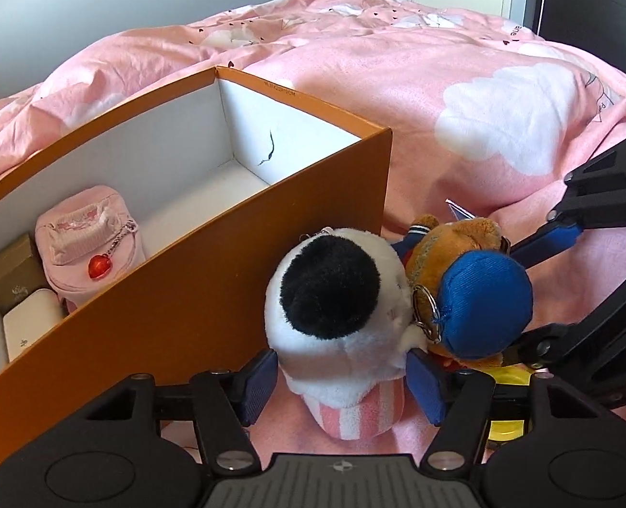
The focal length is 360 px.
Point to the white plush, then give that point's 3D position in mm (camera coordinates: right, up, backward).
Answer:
[335, 314], at (7, -20, -120)

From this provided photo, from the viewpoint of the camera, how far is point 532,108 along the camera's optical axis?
244 mm

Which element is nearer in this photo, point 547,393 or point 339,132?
point 547,393

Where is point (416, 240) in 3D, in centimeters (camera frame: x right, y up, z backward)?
(5.6, 0.8, -18.8)

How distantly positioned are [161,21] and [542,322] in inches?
81.87

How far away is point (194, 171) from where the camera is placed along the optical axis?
36.3 cm

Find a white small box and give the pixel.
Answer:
(29, 324)

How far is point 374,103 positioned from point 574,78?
7.92 inches

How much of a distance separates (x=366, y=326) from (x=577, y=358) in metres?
0.088

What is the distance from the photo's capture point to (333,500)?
0.049 m

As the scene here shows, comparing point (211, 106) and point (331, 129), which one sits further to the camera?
point (211, 106)

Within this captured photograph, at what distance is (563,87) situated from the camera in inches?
9.52

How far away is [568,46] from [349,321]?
677 millimetres

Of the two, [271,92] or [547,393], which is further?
[271,92]

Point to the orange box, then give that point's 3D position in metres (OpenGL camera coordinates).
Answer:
(225, 285), at (-0.043, -0.015, -0.172)

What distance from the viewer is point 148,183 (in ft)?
1.081

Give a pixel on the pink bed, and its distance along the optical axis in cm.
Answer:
[508, 108], 24.9 cm

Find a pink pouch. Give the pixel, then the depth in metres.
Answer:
[88, 246], 0.236 metres

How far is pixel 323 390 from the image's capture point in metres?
0.142

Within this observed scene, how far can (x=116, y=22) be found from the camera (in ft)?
4.477

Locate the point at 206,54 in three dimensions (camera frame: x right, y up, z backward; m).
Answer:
(-0.208, 0.378, -0.585)

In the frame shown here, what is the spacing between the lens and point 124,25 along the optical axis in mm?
1399

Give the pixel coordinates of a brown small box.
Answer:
[11, 273]
